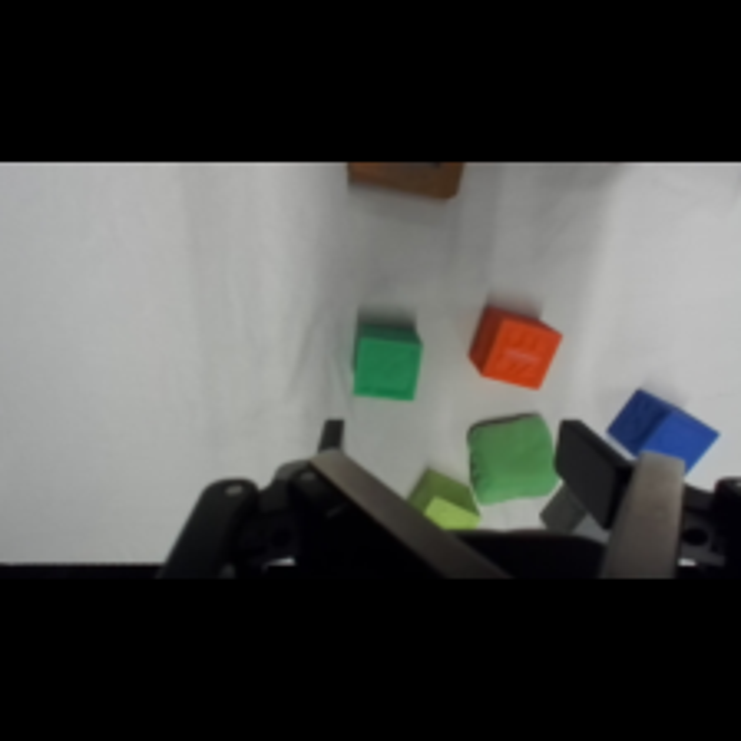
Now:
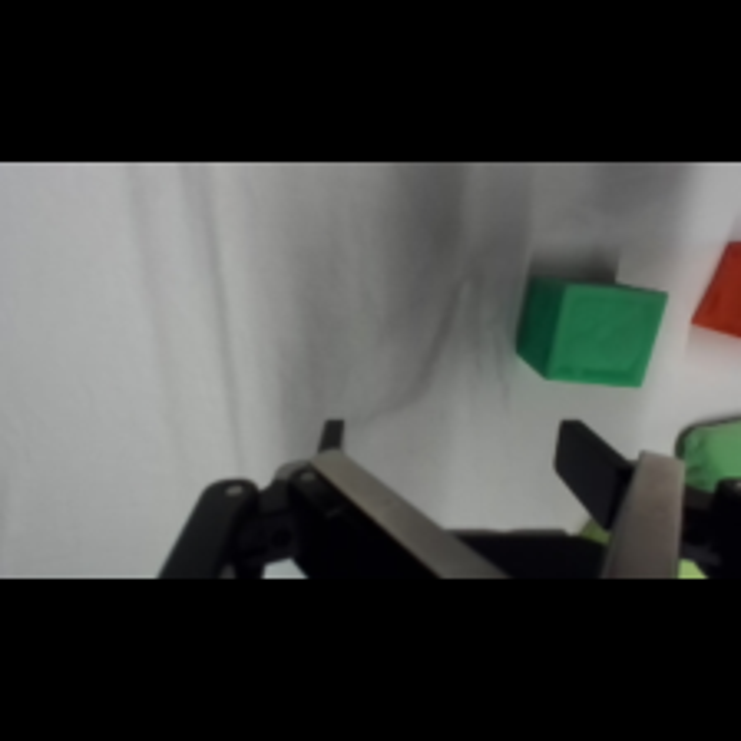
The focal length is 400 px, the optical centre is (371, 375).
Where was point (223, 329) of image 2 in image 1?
[147, 347]
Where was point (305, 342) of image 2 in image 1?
[207, 359]
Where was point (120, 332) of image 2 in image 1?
[72, 346]
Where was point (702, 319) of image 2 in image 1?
[472, 355]
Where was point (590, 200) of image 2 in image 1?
[395, 274]
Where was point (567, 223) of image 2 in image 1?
[381, 288]
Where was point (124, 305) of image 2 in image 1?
[75, 328]
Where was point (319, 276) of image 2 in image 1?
[214, 314]
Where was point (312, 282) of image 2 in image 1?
[210, 319]
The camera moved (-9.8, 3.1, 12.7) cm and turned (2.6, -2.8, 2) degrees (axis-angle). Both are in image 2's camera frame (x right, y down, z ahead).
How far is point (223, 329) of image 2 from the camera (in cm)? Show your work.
Same point in image 1: (147, 347)
Lens distortion: small
Without the rotation = (147, 347) rotated by (-2.6, 2.8, -2) degrees = (172, 373)
Parallax in x = 172 − 223 = -51 px
Pixels from centre = 172 − 371 = -199 px
Depth = (focal length × move right − pixels from centre × move ahead) / parallax = (400 × (-9.8) − (-199) × 12.7) / (-51) = (-3920 − (-2527.3)) / (-51) = -1392.7 / (-51) = 27.3 cm
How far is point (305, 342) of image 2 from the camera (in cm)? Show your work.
Same point in image 1: (207, 359)
Lens distortion: small
Without the rotation = (207, 359) rotated by (-2.6, 2.8, -2) degrees = (229, 383)
Parallax in x = 229 − 305 = -76 px
Pixels from centre = 229 − 371 = -142 px
Depth = (focal length × move right − pixels from centre × move ahead) / parallax = (400 × (-9.8) − (-142) × 12.7) / (-76) = (-3920 − (-1803.4)) / (-76) = -2116.6 / (-76) = 27.8 cm
